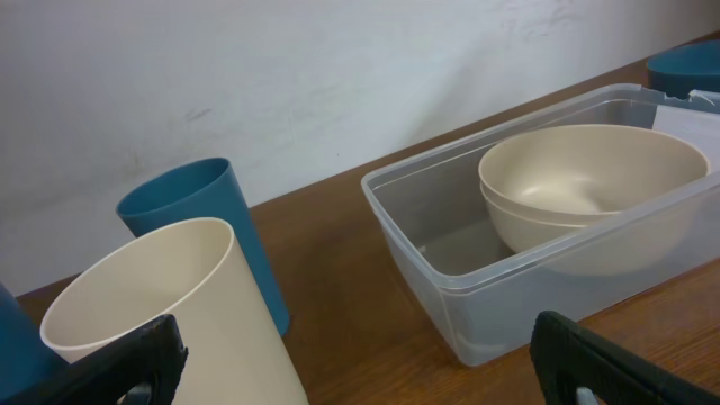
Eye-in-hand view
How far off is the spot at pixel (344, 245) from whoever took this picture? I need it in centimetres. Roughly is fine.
46 centimetres
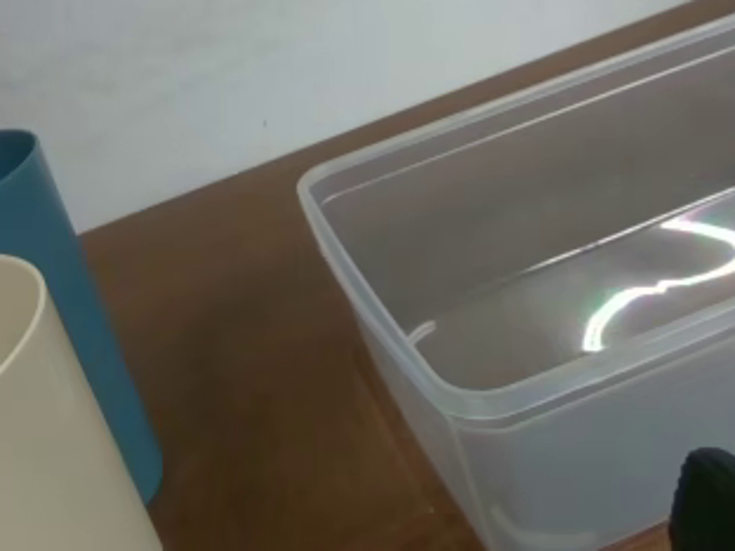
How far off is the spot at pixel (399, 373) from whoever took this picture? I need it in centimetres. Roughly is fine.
27 centimetres
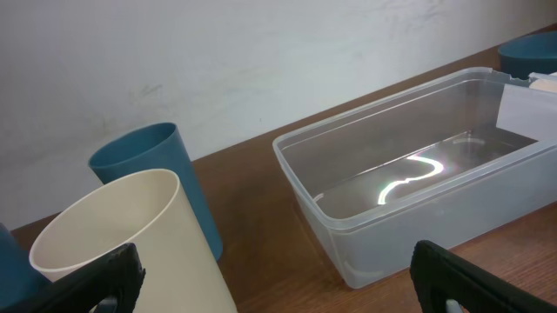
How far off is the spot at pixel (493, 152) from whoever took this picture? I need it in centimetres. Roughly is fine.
38 centimetres
